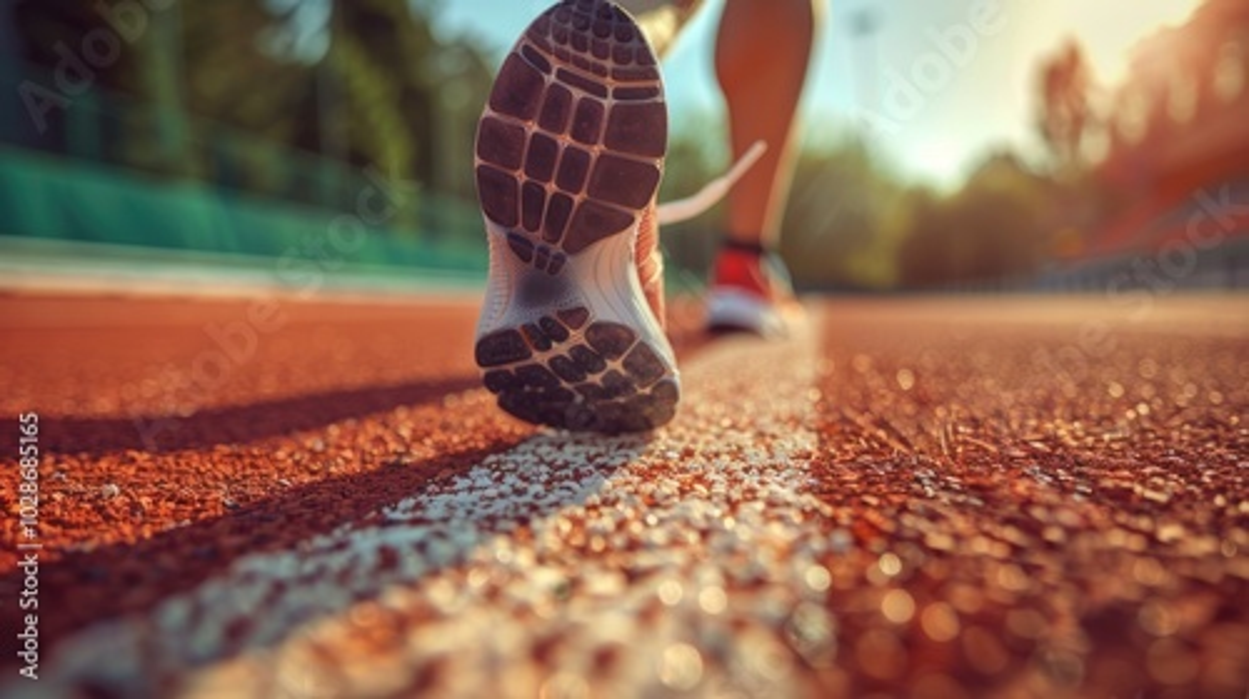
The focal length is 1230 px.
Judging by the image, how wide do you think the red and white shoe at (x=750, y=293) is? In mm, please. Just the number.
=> 119
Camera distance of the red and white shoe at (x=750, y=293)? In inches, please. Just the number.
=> 59.0
